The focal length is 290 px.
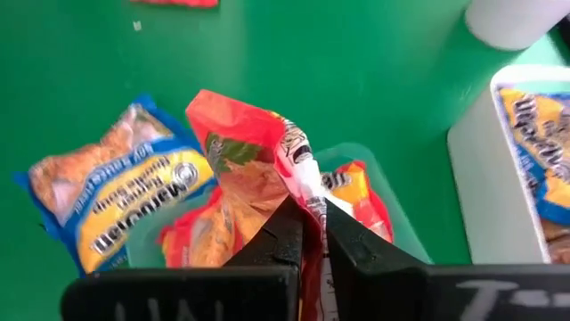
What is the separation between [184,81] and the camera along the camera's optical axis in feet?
1.061

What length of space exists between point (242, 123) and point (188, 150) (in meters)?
0.171

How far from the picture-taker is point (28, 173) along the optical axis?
0.243 m

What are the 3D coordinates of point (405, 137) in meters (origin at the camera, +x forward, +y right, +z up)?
(0.303, 0.130, 0.022)

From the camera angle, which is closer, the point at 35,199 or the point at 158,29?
the point at 35,199

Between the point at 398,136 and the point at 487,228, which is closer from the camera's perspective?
the point at 487,228

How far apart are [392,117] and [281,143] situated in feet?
0.806

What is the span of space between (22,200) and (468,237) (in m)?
0.413

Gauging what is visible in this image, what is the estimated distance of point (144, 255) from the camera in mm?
213

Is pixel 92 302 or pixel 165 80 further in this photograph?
pixel 165 80

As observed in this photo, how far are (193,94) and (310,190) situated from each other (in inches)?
10.31

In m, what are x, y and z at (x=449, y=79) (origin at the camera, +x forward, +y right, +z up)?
(0.335, 0.195, 0.092)

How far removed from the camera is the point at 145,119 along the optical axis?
0.891 feet

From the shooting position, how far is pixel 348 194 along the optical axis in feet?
0.722

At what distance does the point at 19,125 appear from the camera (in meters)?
0.297

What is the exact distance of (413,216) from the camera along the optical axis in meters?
0.271

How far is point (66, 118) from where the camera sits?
0.989ft
